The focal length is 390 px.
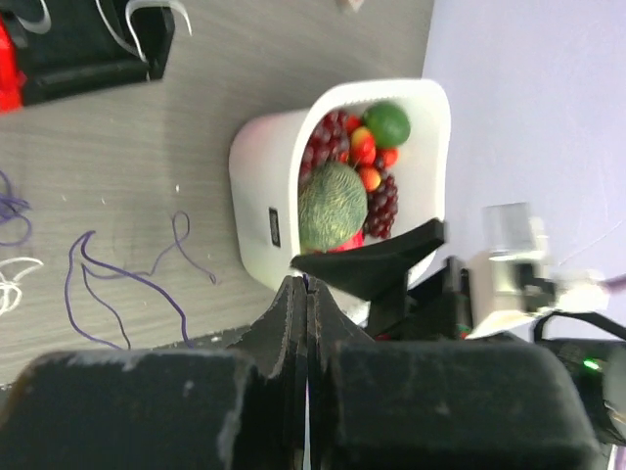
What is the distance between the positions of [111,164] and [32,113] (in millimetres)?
76

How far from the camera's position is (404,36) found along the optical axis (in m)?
0.711

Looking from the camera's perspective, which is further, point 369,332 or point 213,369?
point 369,332

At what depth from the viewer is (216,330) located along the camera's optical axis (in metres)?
0.520

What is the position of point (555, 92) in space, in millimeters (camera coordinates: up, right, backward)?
(255, 426, -671)

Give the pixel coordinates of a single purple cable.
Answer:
(133,275)

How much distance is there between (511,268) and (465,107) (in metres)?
0.671

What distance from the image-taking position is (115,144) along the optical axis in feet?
1.237

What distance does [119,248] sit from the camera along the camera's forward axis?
40.1 cm

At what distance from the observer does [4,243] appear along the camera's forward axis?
327mm

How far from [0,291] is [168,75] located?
25.8 centimetres

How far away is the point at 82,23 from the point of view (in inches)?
13.09

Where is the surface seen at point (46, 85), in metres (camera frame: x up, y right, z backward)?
(0.116, -0.205, -0.291)

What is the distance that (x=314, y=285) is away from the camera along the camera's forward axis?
0.427 ft

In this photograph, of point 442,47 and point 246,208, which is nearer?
point 246,208

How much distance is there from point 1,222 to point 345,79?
0.492 meters

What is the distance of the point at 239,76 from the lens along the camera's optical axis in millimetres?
466

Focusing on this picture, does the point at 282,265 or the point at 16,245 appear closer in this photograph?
the point at 16,245
